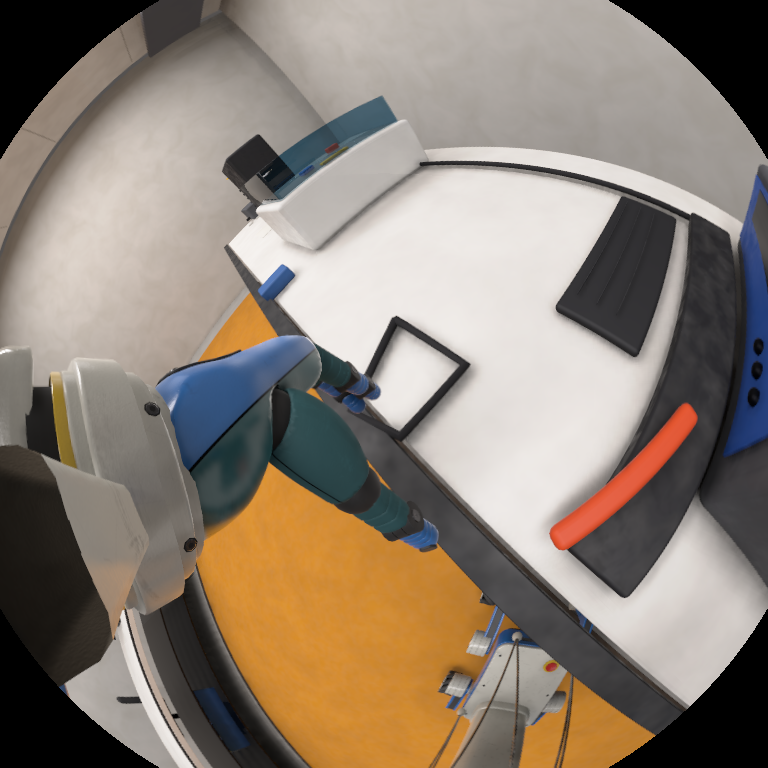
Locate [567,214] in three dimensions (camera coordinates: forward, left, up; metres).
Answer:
(0.407, -0.402, 0.372)

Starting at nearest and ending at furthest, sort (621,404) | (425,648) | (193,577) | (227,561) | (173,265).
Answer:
1. (621,404)
2. (425,648)
3. (227,561)
4. (193,577)
5. (173,265)

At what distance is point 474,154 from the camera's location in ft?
2.322

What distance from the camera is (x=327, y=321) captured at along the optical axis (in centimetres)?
60.3

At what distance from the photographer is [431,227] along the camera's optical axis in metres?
0.586

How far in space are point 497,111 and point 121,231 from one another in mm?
4302

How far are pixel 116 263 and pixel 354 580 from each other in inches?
171.10

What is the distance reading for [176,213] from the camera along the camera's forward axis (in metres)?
2.236

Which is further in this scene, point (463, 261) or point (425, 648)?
point (425, 648)

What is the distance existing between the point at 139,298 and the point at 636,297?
451.0 cm

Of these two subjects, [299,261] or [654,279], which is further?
[299,261]

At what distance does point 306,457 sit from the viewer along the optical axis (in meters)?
0.082

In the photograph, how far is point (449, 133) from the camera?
165.3 cm

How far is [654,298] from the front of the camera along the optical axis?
0.246 meters

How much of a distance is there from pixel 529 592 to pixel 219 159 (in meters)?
4.368

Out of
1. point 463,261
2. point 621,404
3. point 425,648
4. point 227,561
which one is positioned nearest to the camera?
point 621,404

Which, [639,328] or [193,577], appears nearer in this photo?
[639,328]

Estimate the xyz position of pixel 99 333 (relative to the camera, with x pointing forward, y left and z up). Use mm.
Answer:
(2235, 4097, 727)

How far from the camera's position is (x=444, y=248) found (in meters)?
0.527

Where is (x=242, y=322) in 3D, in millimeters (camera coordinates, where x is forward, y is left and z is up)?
(2831, 1685, 732)

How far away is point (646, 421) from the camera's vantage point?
19.8 centimetres

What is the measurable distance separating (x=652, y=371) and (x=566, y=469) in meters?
0.193

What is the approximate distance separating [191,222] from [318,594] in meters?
4.150
